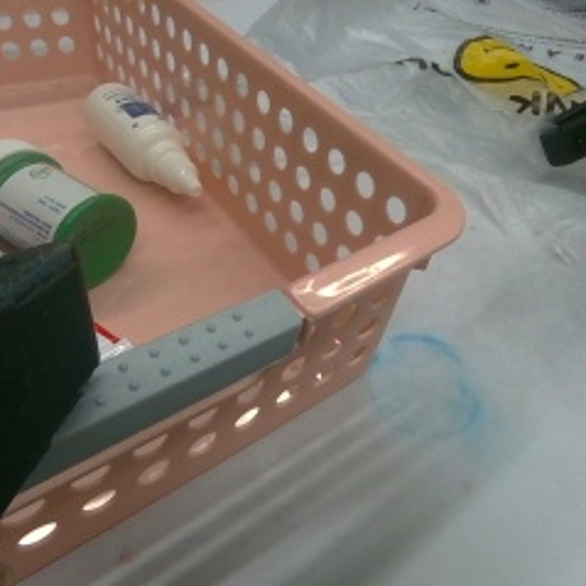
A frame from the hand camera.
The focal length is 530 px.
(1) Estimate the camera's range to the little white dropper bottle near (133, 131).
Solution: Roughly 9.7 in
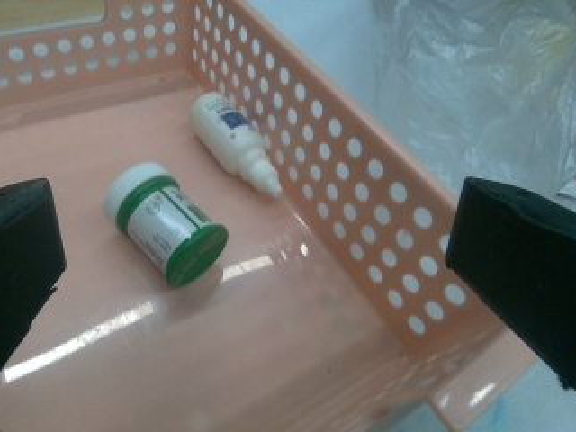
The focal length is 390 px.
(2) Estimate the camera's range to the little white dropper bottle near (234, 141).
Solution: Roughly 9.2 in
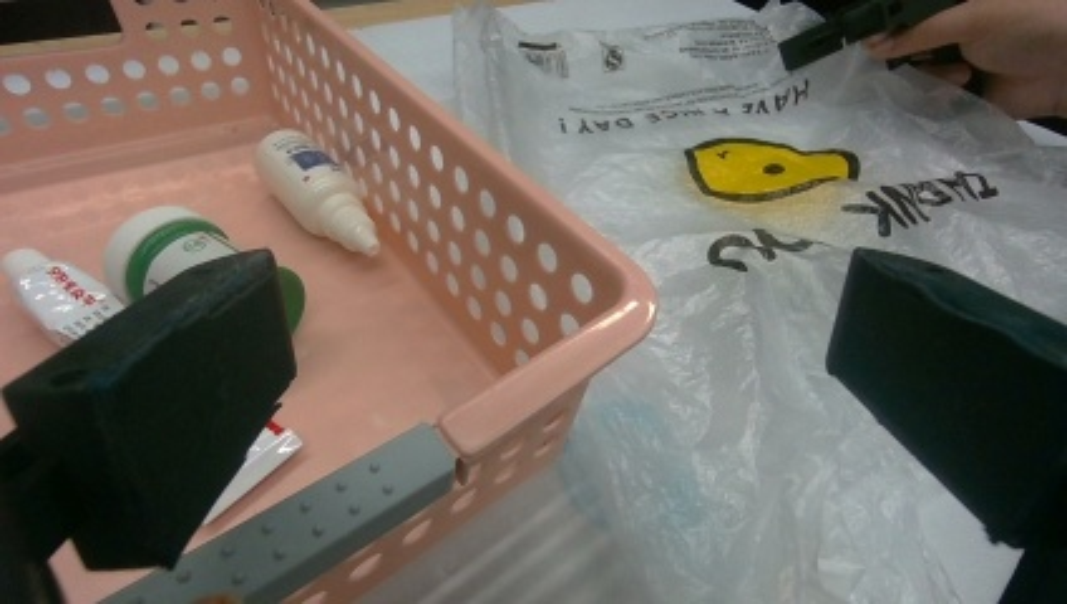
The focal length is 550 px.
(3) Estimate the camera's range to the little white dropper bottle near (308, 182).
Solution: Roughly 9.2 in
